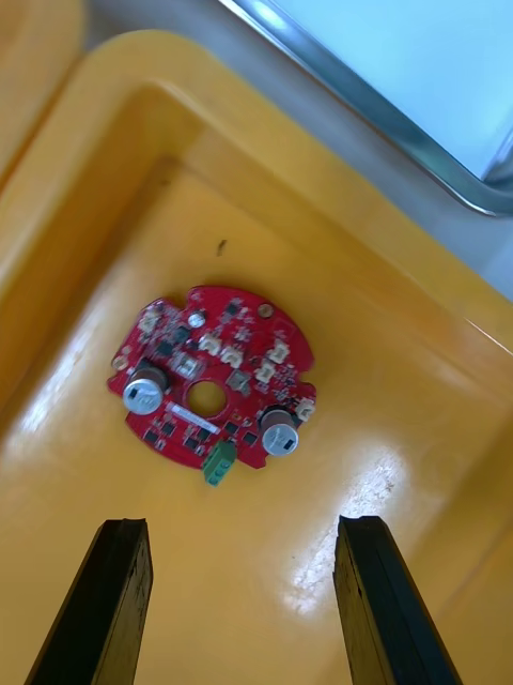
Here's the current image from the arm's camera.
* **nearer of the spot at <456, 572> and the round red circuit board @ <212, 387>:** the round red circuit board @ <212, 387>
